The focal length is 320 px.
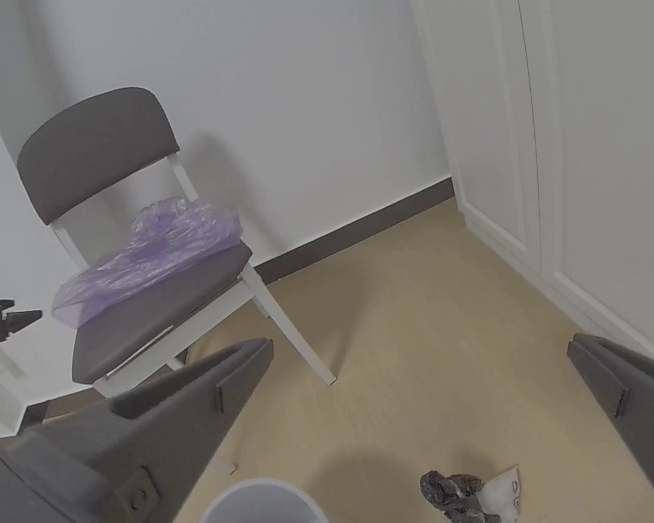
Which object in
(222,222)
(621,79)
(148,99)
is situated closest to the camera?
(621,79)

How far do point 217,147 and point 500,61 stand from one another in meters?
0.830

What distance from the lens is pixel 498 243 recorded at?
32.74 inches

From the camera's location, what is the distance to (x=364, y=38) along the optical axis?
81.9 cm

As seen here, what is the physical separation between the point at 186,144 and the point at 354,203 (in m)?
0.591

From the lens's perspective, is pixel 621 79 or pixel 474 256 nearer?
pixel 621 79

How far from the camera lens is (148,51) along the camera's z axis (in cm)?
76.1

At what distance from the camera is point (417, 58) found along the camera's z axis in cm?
87.2

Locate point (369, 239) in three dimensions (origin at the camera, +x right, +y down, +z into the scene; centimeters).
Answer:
(15.8, -7.9, 120.8)

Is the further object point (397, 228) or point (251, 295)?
point (397, 228)

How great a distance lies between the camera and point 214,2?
71.1 cm

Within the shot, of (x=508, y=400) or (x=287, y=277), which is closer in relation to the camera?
(x=508, y=400)

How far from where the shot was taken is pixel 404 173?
110.2 centimetres

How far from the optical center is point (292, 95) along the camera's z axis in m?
0.895

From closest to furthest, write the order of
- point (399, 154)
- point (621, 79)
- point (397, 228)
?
1. point (621, 79)
2. point (399, 154)
3. point (397, 228)

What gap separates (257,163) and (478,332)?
31.90 inches

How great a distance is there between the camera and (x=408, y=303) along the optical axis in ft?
2.996

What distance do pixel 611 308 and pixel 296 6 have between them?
1.093m

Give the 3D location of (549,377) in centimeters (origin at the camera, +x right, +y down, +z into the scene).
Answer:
(45.2, 27.8, 57.6)

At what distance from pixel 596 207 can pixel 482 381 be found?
45.0cm

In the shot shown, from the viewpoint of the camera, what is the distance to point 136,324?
529mm

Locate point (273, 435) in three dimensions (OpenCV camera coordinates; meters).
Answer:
(-0.144, 0.426, 0.783)

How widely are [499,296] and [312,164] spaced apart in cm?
70.7
